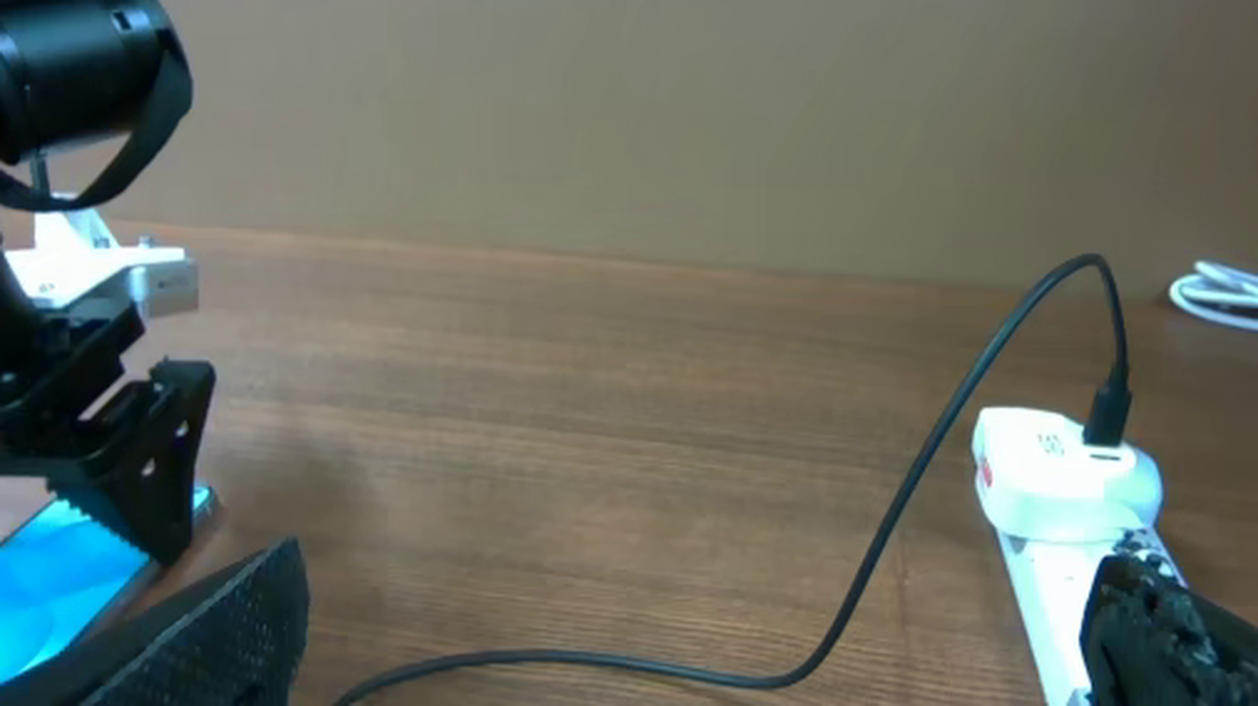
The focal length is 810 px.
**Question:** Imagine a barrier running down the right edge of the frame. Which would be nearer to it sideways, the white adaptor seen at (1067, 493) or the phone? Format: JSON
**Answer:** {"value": "the white adaptor"}

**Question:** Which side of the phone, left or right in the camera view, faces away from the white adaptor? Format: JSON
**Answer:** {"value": "left"}

